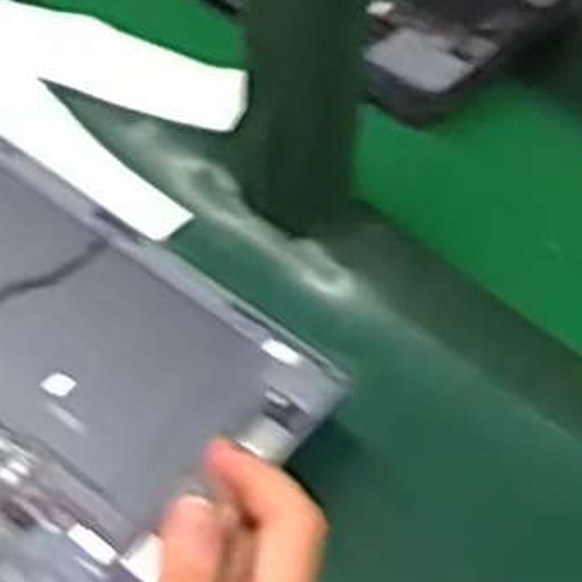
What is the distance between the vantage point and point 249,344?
1.783ft

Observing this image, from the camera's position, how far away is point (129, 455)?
1.658ft

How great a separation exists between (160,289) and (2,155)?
100mm

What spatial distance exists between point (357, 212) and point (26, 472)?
228mm

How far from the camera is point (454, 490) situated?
0.54 metres

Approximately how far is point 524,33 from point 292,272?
230 millimetres

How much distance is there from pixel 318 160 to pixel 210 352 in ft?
0.37

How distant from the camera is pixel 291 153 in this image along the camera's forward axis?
1.907 ft

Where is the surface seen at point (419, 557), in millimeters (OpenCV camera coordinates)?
(50, 103, 516)

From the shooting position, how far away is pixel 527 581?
20.39 inches

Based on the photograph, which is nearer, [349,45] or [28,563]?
[28,563]

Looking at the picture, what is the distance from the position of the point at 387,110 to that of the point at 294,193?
134 mm

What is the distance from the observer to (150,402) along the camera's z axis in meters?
0.52

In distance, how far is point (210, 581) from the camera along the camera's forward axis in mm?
407

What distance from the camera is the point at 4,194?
22.64 inches

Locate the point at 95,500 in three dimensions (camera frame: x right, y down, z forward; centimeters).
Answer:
(-7.4, 7.8, 49.1)

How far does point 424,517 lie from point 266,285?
148 mm

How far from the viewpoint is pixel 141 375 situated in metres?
0.53

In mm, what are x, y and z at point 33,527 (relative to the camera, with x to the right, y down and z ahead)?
(-95, 86, 480)

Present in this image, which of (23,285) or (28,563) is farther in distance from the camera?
(23,285)
